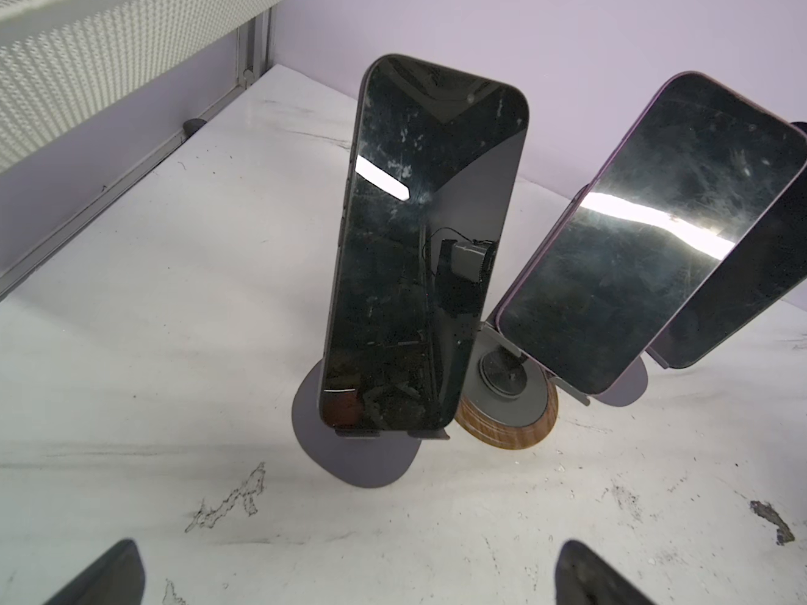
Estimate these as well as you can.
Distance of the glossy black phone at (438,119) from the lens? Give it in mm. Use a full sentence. From where the picture was taken, the glossy black phone at (438,119) is about 159 mm away.
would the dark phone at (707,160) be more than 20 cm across No
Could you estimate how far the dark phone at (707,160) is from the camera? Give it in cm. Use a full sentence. The z-distance from the camera to the dark phone at (707,160) is 20 cm.
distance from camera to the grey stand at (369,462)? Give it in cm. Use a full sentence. Seen from the camera, the grey stand at (369,462) lies at a depth of 25 cm.
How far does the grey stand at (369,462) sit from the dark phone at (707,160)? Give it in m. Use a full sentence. Measured in 3D, the distance from the dark phone at (707,160) to the grey stand at (369,462) is 0.22 m.
